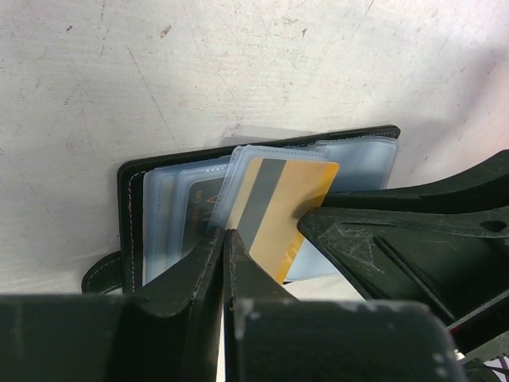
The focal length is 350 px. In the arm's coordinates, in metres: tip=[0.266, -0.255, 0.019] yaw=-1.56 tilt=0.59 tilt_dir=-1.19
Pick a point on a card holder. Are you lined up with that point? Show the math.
Card holder: pixel (116, 272)
Where the gripper would land: (208, 215)
Gap right in the image ≈ -0.046 m
Gap up in the image ≈ -0.009 m
Image right, in the arm's axes = (cos(yaw), sin(yaw)) = (cos(-1.56), sin(-1.56)) = (0.011, -1.000)
Image up, in the arm's axes = (-sin(yaw), cos(yaw)) = (1.000, 0.011)
Move = gap right * image right + gap up * image up = -0.046 * (0.011, -1.000) + (-0.009) * (1.000, 0.011) = (-0.010, 0.046) m
Target = tip + move = (0.266, -0.255) + (-0.010, 0.046) = (0.256, -0.209) m
Length of the move = sqrt((-0.010)^2 + 0.046^2) = 0.047 m
Lined up (within 0.02 m)? 0.047 >= 0.02, so no
